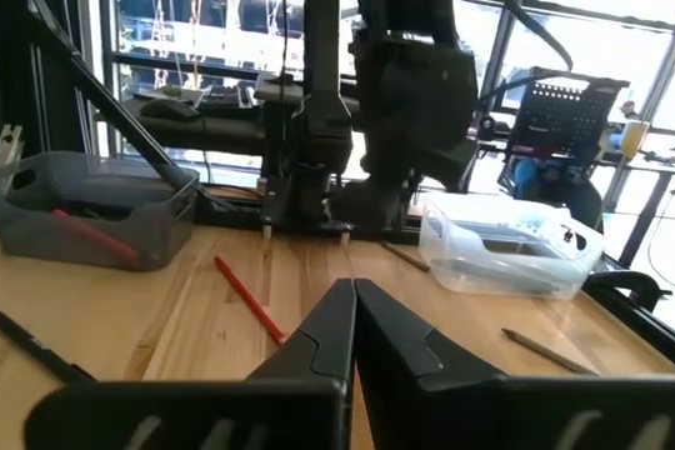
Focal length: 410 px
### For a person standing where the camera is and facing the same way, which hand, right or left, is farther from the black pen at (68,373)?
right

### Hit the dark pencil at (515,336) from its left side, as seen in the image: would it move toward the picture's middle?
no

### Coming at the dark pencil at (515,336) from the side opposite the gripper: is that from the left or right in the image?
right

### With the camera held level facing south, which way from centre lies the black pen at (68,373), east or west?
east

